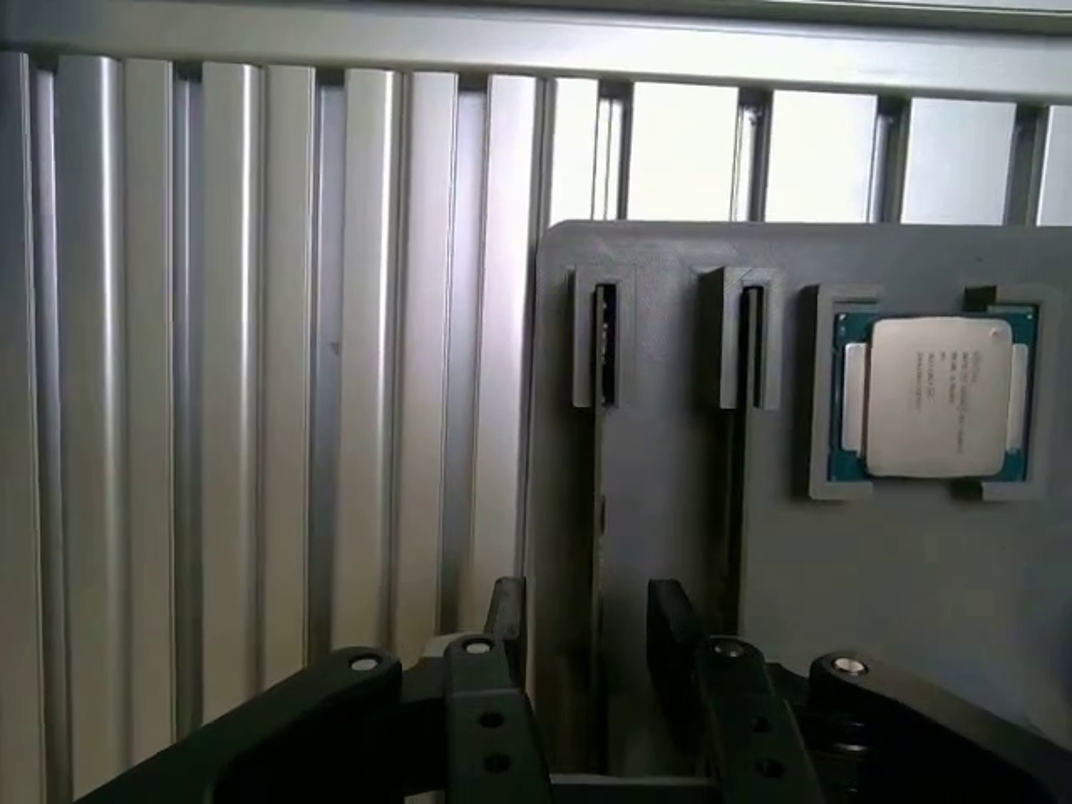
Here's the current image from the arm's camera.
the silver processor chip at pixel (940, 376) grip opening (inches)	1.5
